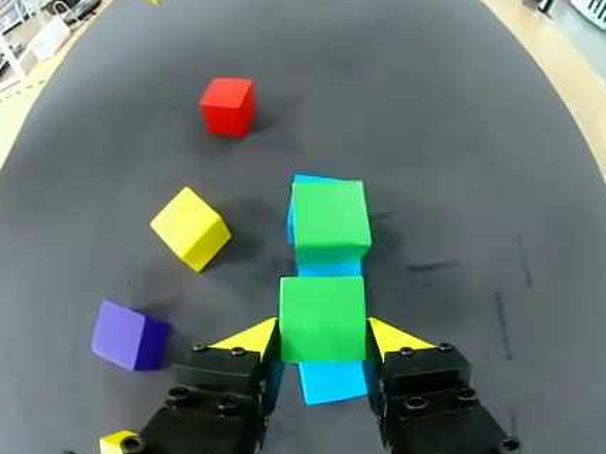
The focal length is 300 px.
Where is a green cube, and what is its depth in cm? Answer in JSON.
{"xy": [322, 309], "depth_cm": 9.2}
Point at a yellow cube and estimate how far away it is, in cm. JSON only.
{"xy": [189, 227], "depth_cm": 14.1}
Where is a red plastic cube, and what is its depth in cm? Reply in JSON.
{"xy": [228, 103], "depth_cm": 18.2}
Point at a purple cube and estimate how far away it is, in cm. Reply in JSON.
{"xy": [130, 338], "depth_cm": 11.2}
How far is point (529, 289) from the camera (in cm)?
17.5
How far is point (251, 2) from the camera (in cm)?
30.5
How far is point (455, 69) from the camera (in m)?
0.273
